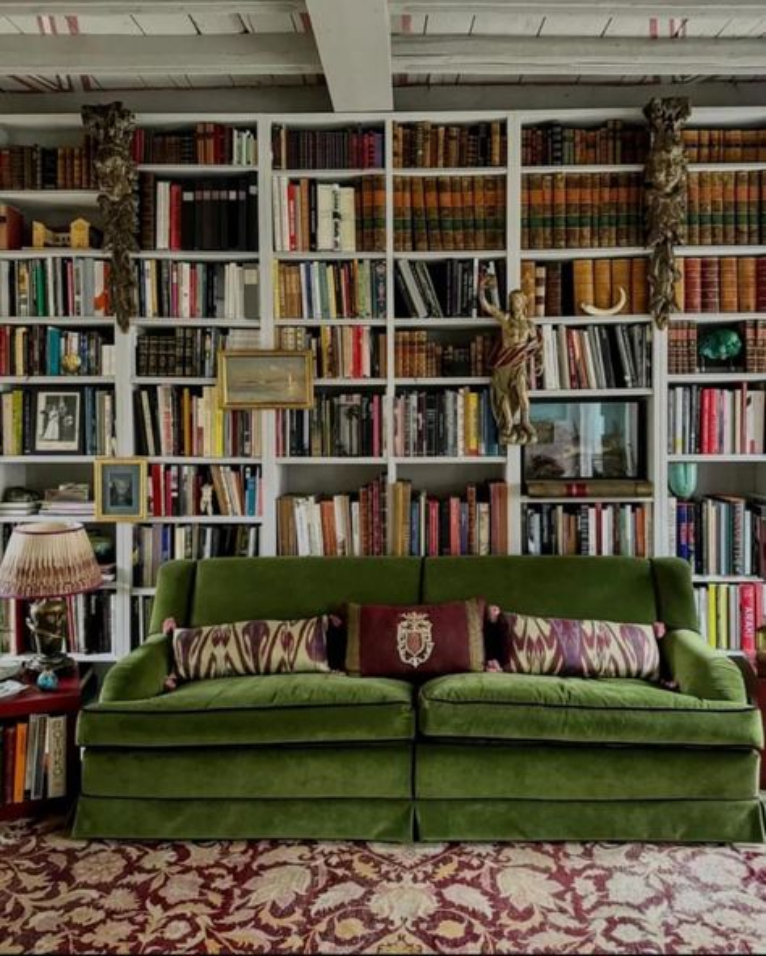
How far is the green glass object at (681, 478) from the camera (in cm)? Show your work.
Endpoints: (682, 462), (682, 499)
Physical size ~ 16.0 cm
Size in pixels = 499 - 462 = 37 px
Focal length ~ 780 px
Distance = focal length * physical size / size in pixels = 780 * 16.0 / 37 = 337.3 cm
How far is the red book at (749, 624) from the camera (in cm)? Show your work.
Endpoints: (748, 583), (748, 656)
Physical size ~ 31.1 cm
Size in pixels = 656 - 583 = 73 px
Distance = focal length * physical size / size in pixels = 780 * 31.1 / 73 = 332.3 cm
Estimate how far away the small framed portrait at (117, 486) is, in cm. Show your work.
Endpoints: (120, 458), (120, 521)
Physical size ~ 26.8 cm
Size in pixels = 521 - 458 = 63 px
Distance = focal length * physical size / size in pixels = 780 * 26.8 / 63 = 331.8 cm
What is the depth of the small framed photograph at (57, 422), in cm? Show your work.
Endpoints: (57, 391), (57, 453)
Physical size ~ 26.9 cm
Size in pixels = 453 - 391 = 62 px
Distance = focal length * physical size / size in pixels = 780 * 26.9 / 62 = 338.4 cm
